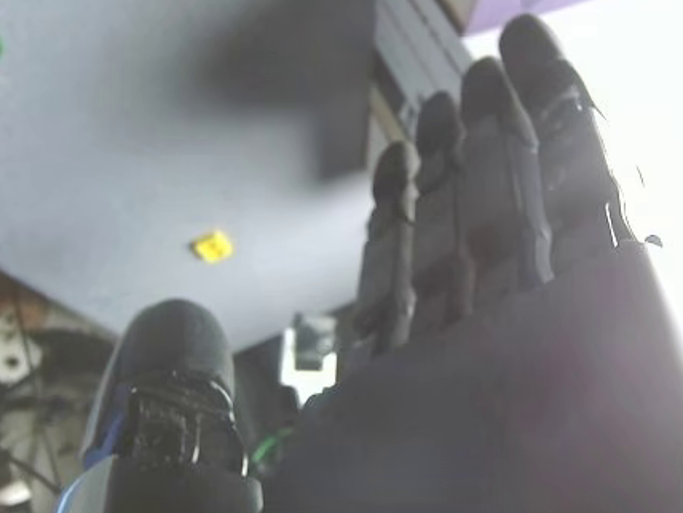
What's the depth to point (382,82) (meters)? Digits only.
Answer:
0.295
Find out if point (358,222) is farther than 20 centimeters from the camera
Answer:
Yep.
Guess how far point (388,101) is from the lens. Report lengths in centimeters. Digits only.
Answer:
29.4
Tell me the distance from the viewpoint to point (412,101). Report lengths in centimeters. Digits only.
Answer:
26.3
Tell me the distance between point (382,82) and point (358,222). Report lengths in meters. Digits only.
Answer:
0.194
